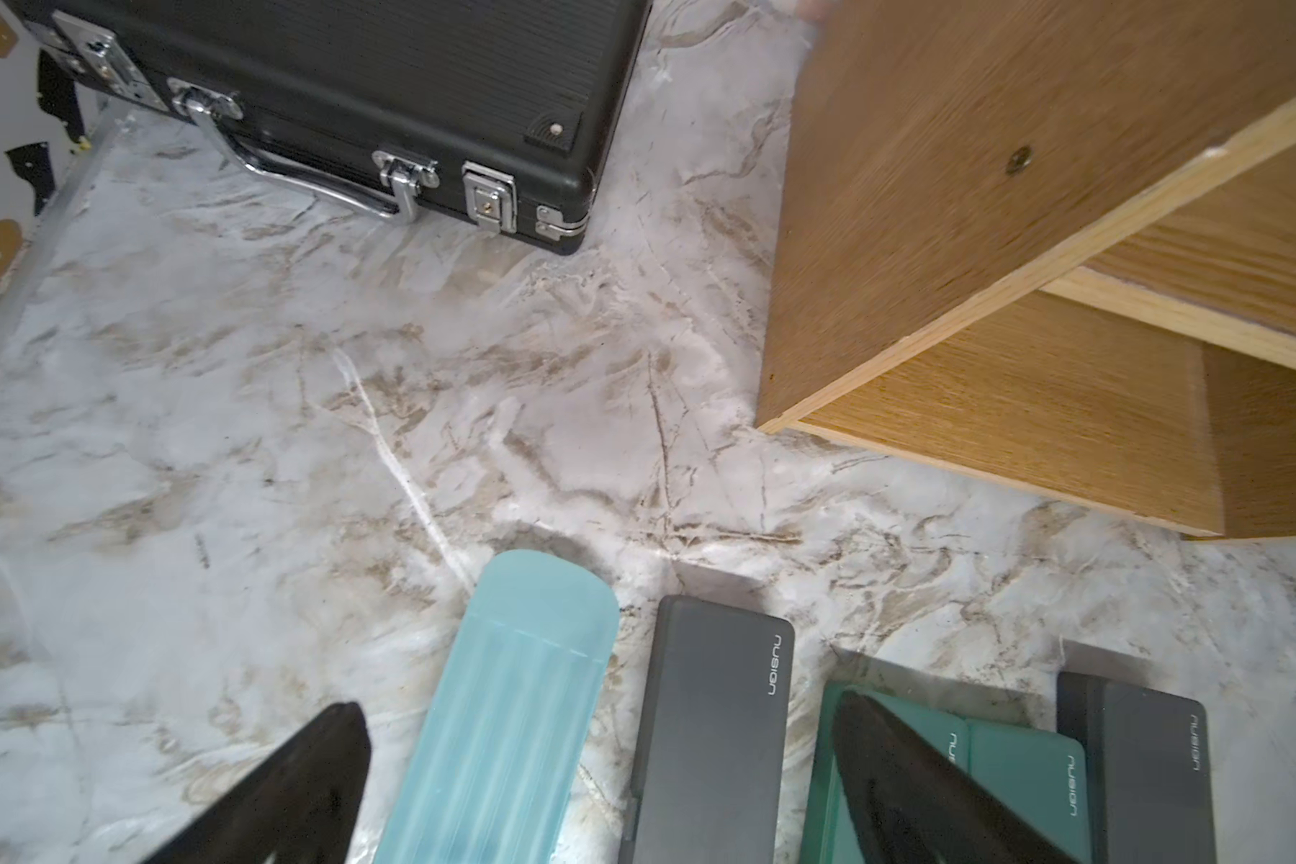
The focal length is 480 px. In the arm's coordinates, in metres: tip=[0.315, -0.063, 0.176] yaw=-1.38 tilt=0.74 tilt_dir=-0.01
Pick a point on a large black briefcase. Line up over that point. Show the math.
Large black briefcase: at (366, 88)
Where the gripper would land: (549, 638)
Error right in the image ~ -0.096 m
Error up in the image ~ 0.242 m
Image right, in the arm's axes = (cos(yaw), sin(yaw)) = (cos(-1.38), sin(-1.38)) = (0.190, -0.982)
Image up, in the arm's axes = (-sin(yaw), cos(yaw)) = (0.982, 0.190)
Move = error right * image right + error up * image up = -0.096 * (0.190, -0.982) + 0.242 * (0.982, 0.190) = (0.219, 0.140) m
Target = tip + move = (0.315, -0.063) + (0.219, 0.140) = (0.534, 0.077) m
Distance to move = sqrt(0.219**2 + 0.140**2) = 0.260 m
Lined up already (within 0.02 m)? 0.260 >= 0.02, so no
